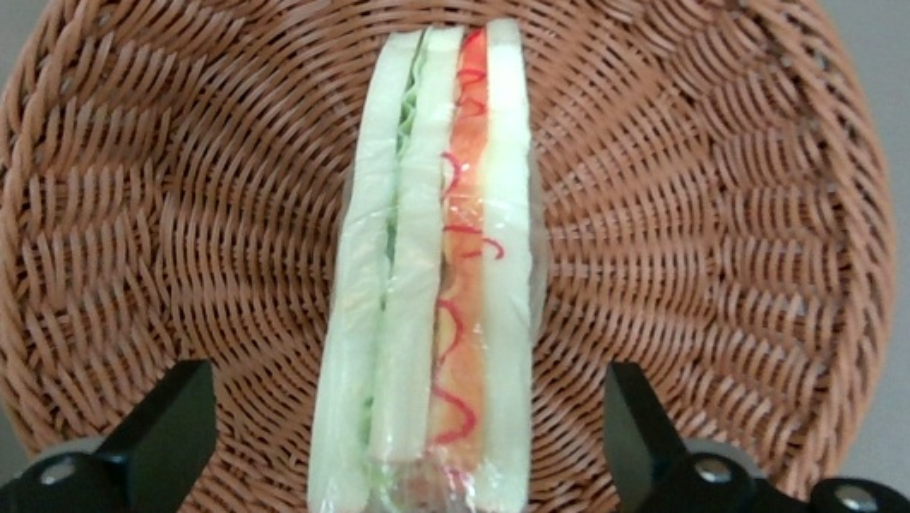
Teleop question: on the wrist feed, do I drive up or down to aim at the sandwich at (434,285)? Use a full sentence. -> In this camera frame, the fingers aim at the sandwich at (434,285) once they move up.
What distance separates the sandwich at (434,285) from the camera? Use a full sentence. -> The z-distance from the camera to the sandwich at (434,285) is 16 centimetres.
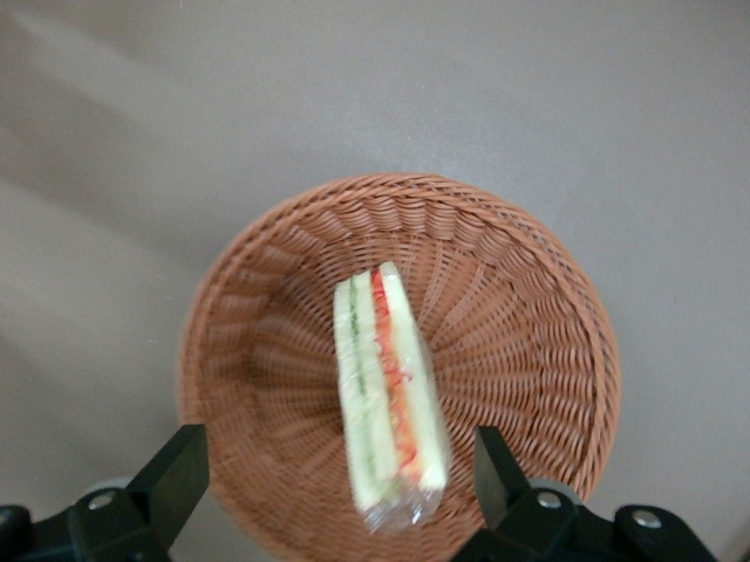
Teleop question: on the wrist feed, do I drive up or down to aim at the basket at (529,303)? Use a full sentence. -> In this camera frame, the fingers aim at the basket at (529,303) once they move up.
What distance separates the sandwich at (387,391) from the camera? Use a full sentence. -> The z-distance from the camera to the sandwich at (387,391) is 26 centimetres.
